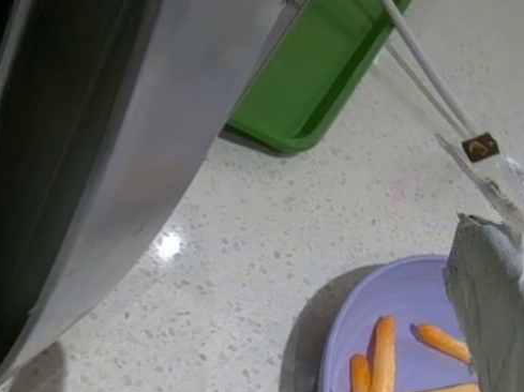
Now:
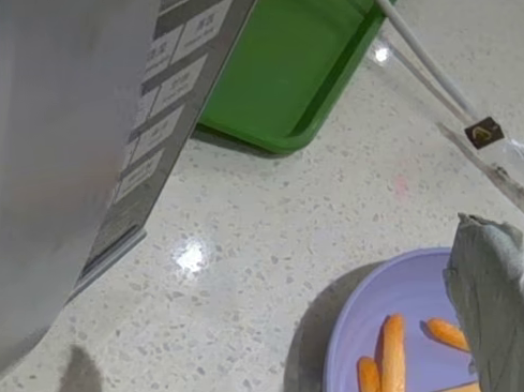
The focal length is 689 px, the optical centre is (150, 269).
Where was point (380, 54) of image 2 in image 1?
[386, 62]
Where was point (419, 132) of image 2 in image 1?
[418, 141]
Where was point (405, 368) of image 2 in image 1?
[395, 368]
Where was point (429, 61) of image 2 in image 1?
[432, 73]
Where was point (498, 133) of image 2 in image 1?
[494, 149]
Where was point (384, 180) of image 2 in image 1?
[383, 186]
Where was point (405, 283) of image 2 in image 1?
[400, 286]
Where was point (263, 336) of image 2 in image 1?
[263, 328]
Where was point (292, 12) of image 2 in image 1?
[305, 14]
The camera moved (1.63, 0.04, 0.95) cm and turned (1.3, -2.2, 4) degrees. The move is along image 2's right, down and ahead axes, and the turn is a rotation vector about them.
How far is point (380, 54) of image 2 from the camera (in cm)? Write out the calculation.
In image 1: (386, 62)
Lens distortion: small
With the camera's turn undone = (386, 62) rotated by (-1.3, 2.2, -4) degrees = (400, 59)
Shift in x = 400 - 380 = 20 px
Pixels from centre = 400 - 150 = 250 px
Depth = (focal length · move right - pixels from centre · move ahead) / shift = (689 · 1.63 - 250 · 0.95) / 20 = (1123.07 - 237.5) / 20 = 885.57 / 20 = 44.3 cm
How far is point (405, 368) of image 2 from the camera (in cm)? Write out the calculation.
In image 1: (395, 368)
Lens distortion: small
With the camera's turn undone = (395, 368) rotated by (-1.3, 2.2, -4) degrees = (433, 367)
Shift in x = 433 - 405 = 28 px
Pixels from centre = 433 - 150 = 283 px
Depth = (focal length · move right - pixels from centre · move ahead) / shift = (689 · 1.63 - 283 · 0.95) / 28 = (1123.07 - 268.85) / 28 = 854.22 / 28 = 30.5 cm
